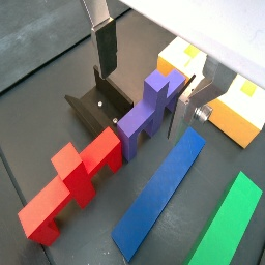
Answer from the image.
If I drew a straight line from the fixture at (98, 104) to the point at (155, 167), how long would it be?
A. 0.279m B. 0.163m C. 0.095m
B

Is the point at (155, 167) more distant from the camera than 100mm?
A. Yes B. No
A

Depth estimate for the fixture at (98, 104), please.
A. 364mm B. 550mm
A

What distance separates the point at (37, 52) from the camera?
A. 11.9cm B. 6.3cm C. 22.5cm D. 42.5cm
D

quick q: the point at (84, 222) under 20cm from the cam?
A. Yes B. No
B

